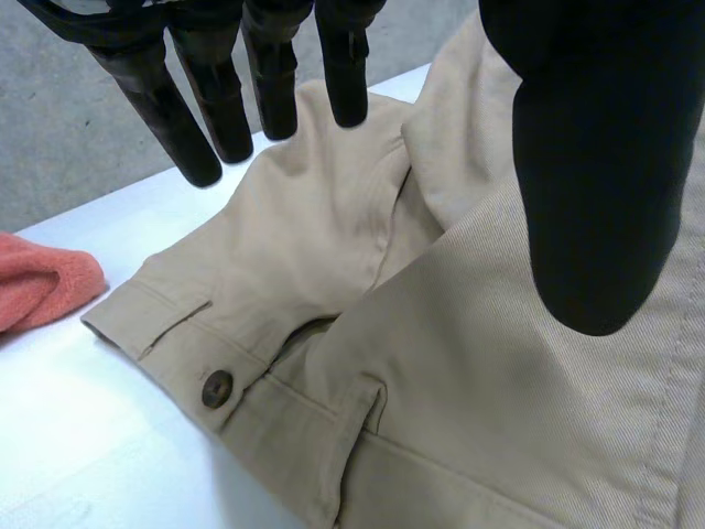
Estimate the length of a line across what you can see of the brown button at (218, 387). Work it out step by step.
Actual size: about 2.1 cm
Opposite edges: (208, 407), (226, 372)
Size in the image = sqrt((226 - 208)^2 + (407 - 372)^2) = 39 px
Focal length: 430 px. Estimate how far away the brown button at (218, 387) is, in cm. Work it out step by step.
Depth = focal length * actual size / size in the image = 430 * 2.1 / 39 = 23.2 cm
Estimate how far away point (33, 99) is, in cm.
56.7
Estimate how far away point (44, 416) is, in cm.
25.0
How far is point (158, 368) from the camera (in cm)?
25.5
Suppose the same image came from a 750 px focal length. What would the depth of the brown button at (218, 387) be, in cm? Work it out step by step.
Depth = focal length * actual size / size in the image = 750 * 2.1 / 39 = 40.4 cm
